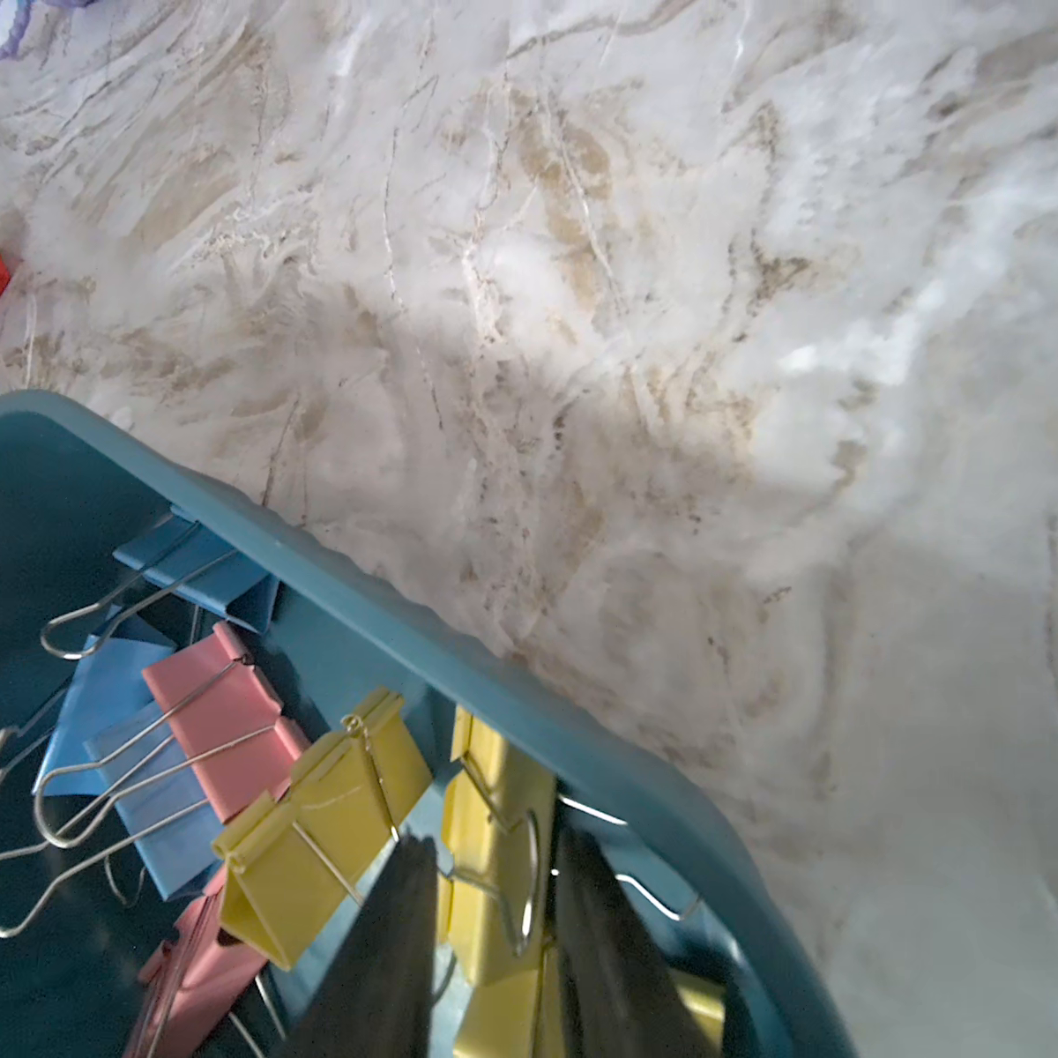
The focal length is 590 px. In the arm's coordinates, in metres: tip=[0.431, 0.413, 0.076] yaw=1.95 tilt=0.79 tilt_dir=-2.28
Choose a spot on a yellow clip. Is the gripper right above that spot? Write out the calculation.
Yellow clip: at (301, 846)
Where the gripper would land: (583, 808)
Error right in the picture ≈ -0.048 m
Error up in the picture ≈ -0.005 m
Picture right, in the arm's axes = (cos(yaw), sin(yaw)) = (cos(1.95), sin(1.95)) = (-0.370, 0.929)
Picture up, in the arm's axes = (-sin(yaw), cos(yaw)) = (-0.929, -0.370)
Move = error right × picture right + error up × picture up = -0.048 × (-0.370, 0.929) + (-0.005) × (-0.929, -0.370) = (0.022, -0.043) m
Target = tip + move = (0.431, 0.413) + (0.022, -0.043) = (0.453, 0.370) m
Length of the move = √(0.022² + (-0.043)²) = 0.048 m
Lined up (within 0.02 m)? 0.048 ≥ 0.02, so no
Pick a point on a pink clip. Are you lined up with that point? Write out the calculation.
Pink clip: at (236, 707)
Where the gripper would land: (583, 808)
Error right in the picture ≈ -0.101 m
Error up in the picture ≈ 0.018 m
Picture right, in the arm's axes = (cos(yaw), sin(yaw)) = (cos(1.95), sin(1.95)) = (-0.370, 0.929)
Picture up, in the arm's axes = (-sin(yaw), cos(yaw)) = (-0.929, -0.370)
Move = error right × picture right + error up × picture up = -0.101 × (-0.370, 0.929) + 0.018 × (-0.929, -0.370) = (0.021, -0.100) m
Target = tip + move = (0.431, 0.413) + (0.021, -0.100) = (0.452, 0.313) m
Length of the move = √(0.021² + (-0.100)²) = 0.102 m
Lined up (within 0.02 m)? 0.102 ≥ 0.02, so no
